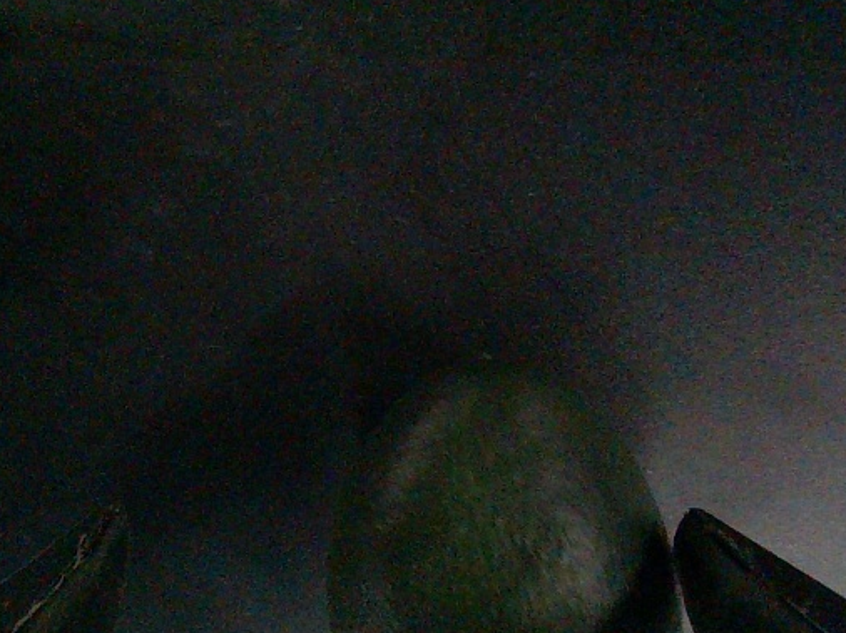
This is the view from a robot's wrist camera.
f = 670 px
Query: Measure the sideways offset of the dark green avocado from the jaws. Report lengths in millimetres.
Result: right: 13
